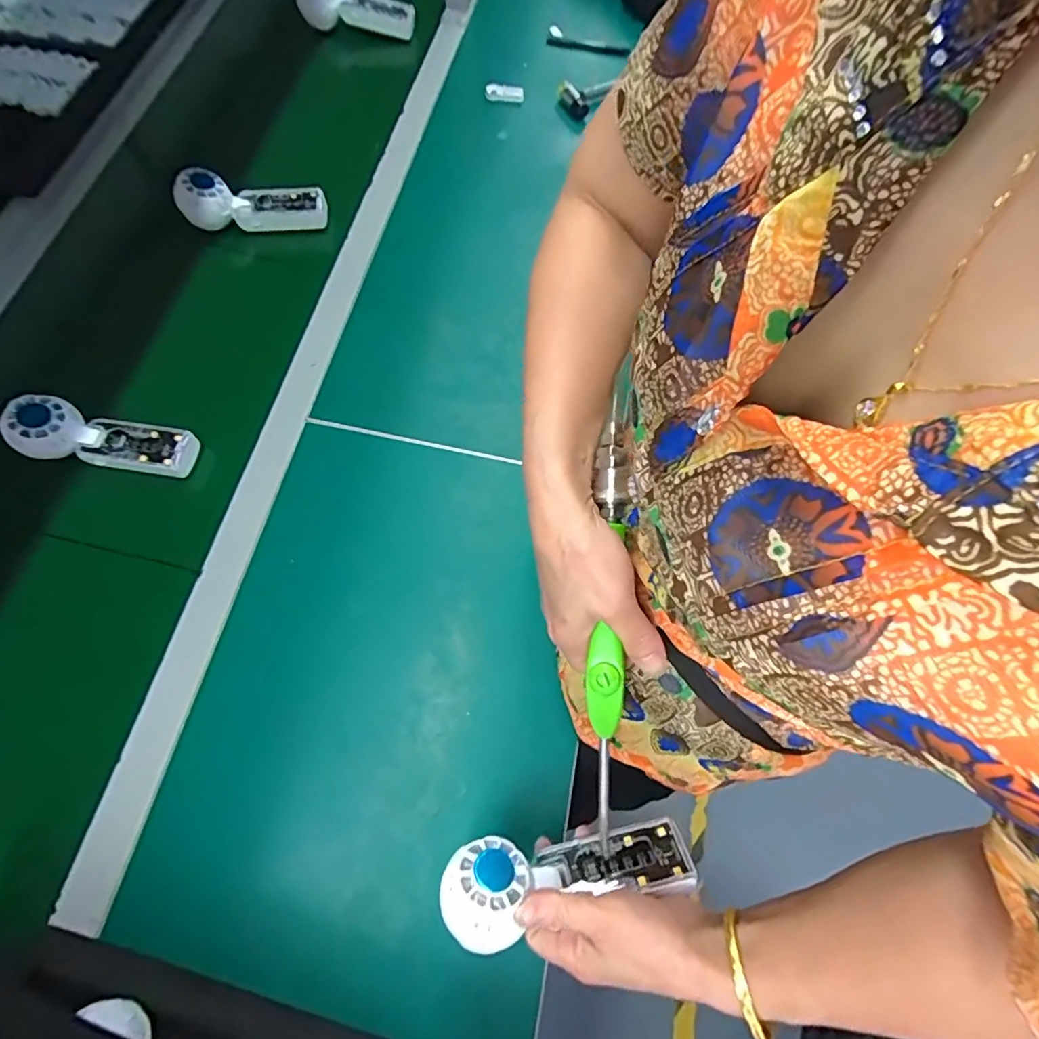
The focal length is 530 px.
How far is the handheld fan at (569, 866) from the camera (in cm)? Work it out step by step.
Edge pixels: (440, 911), (681, 833)
True size ≈ 17.7 cm
Size in the image = √((681 - 440)² + (911 - 833)²) = 253 px
Depth = focal length · true size / size in the image = 530 · 17.7 / 253 = 37.1 cm
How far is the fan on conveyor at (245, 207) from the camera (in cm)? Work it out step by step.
Edge pixels: (172, 193), (328, 220)
True size ≈ 19.9 cm
Size in the image = √((328 - 172)² + (220 - 193)²) = 158 px
Depth = focal length · true size / size in the image = 530 · 19.9 / 158 = 66.8 cm
